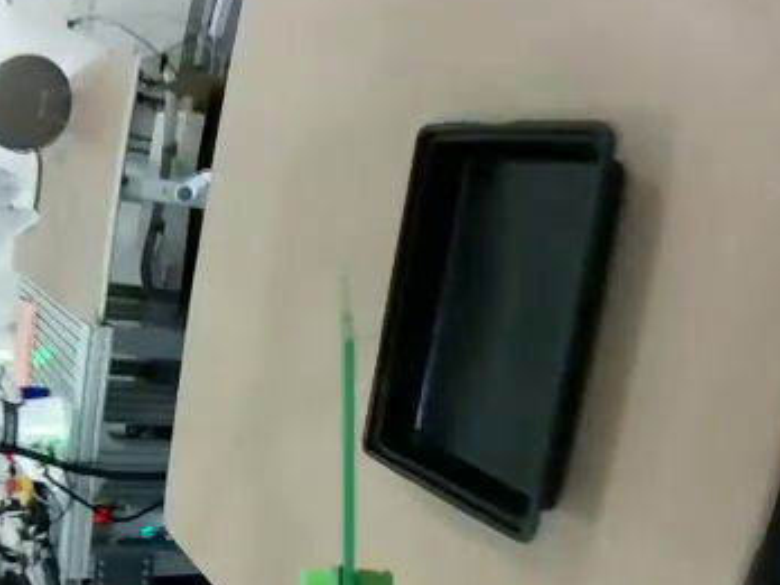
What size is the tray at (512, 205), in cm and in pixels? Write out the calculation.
Actual size ≈ 19.0 cm
Edge pixels: (455, 505), (527, 125)
Size in the image = √((527 - 455)² + (505 - 125)²) = 387 px
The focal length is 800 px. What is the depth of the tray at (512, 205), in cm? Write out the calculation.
Depth = focal length · actual size / size in the image = 800 · 19.0 / 387 = 39.3 cm
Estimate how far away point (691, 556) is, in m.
0.306
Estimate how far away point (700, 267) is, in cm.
30.8
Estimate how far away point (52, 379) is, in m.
1.893
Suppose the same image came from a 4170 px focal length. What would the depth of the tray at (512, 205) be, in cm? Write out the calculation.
Depth = focal length · actual size / size in the image = 4170 · 19.0 / 387 = 204.7 cm
